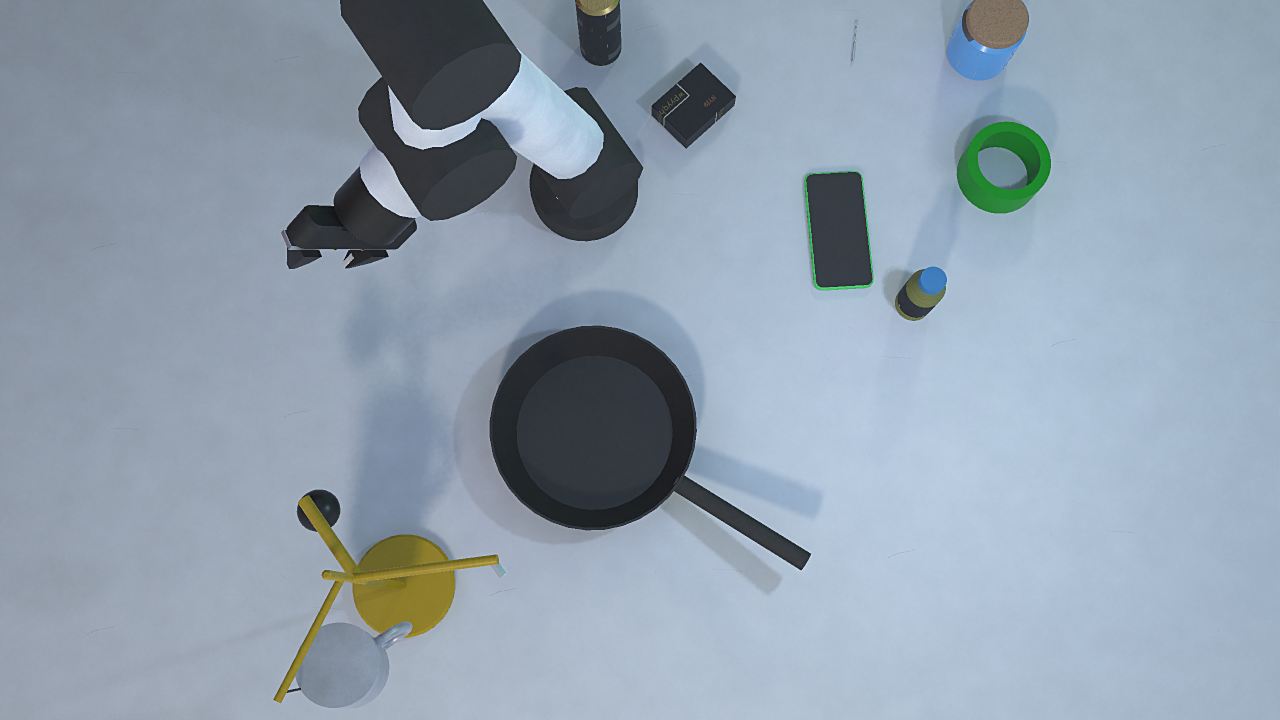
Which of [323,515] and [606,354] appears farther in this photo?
[606,354]

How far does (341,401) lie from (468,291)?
202mm

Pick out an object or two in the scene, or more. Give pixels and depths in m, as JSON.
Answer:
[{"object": "box", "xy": [693, 105], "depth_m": 1.433}, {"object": "phone", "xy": [838, 230], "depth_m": 1.418}]

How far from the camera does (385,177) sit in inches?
41.06

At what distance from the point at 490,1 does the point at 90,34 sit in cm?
51.9

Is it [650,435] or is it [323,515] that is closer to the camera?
[323,515]

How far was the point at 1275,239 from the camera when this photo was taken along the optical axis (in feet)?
4.670

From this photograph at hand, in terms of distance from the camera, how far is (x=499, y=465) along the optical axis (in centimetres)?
131.8

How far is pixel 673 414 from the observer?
1.366 m

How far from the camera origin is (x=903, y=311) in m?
1.385

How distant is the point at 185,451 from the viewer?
136.7cm

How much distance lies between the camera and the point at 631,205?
1.401 metres

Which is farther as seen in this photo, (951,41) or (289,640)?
(951,41)

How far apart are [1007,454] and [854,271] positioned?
0.932 ft

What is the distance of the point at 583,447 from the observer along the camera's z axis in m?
1.363

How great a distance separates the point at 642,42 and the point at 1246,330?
82.9 cm

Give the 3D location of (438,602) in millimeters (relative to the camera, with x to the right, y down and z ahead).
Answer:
(-231, 278, 1314)

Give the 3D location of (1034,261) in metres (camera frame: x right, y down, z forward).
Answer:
(0.487, -0.122, 1.418)
